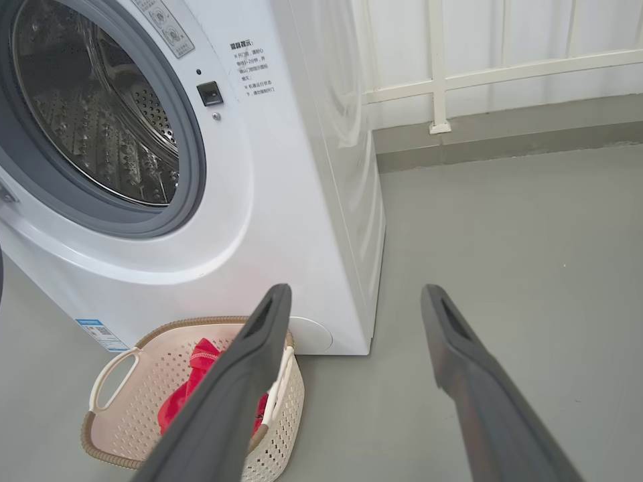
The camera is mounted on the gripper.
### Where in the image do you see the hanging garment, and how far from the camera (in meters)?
I don't see the hanging garment anywhere in the frame.

### In this picture, how far from the camera is the basket at (118, 414)? A rough figure will do.
Looks like 0.53 metres.

### Point to the clothes, then give the depth in meters.
(201, 359), 0.50 metres

### Camera-wise, the spot at (285, 234) or the spot at (530, 182), which is closer?
The nearer one is the spot at (285, 234).

